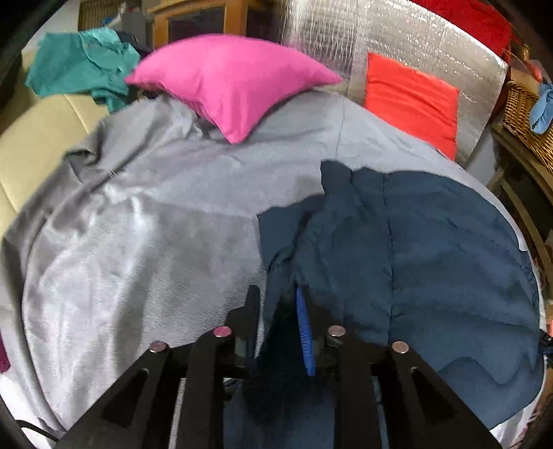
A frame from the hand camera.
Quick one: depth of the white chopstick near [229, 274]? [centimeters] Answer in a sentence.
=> I can't find the white chopstick in this picture.
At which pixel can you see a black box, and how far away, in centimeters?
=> I don't see the black box anywhere in the frame.
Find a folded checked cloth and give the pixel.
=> This photo doesn't show any folded checked cloth.
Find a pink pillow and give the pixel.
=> [235, 79]
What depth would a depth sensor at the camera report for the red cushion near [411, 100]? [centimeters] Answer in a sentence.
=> The red cushion near [411, 100] sits about 52 centimeters away.
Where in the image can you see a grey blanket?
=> [138, 242]
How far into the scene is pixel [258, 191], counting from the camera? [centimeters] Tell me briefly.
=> Somewhere near 27 centimeters.
